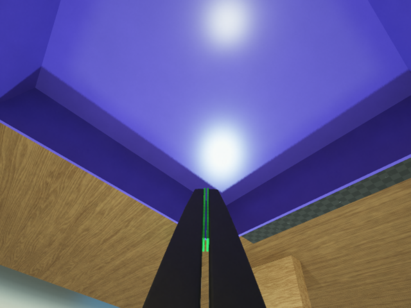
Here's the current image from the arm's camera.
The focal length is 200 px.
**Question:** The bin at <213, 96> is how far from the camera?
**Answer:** Estimated at 0.23 meters.

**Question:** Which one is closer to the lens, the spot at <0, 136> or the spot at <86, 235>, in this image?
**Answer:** The closer one is the spot at <0, 136>.

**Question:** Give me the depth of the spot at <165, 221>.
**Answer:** 1.86 meters, roughly.

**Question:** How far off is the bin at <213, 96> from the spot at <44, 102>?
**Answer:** Around 0.20 meters.

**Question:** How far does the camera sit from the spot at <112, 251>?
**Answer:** Close to 2.36 meters.

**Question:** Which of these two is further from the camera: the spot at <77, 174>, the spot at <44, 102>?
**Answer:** The spot at <77, 174> is the farther one.

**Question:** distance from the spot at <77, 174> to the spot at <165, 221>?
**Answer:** The distance is about 0.84 meters.

